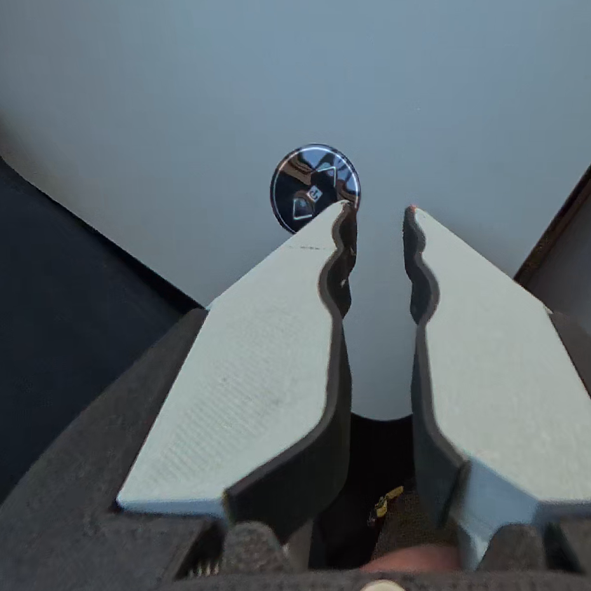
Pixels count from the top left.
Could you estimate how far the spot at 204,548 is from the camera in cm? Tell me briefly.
6.5 centimeters from the camera.

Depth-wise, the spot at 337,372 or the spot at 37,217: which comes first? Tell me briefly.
That's the spot at 337,372.

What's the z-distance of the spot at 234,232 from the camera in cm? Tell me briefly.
The depth is 20.4 centimeters.

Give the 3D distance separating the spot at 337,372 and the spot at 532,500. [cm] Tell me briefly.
Estimated: 3.5 centimeters.

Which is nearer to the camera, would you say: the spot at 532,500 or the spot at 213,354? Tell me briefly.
It's the spot at 532,500.

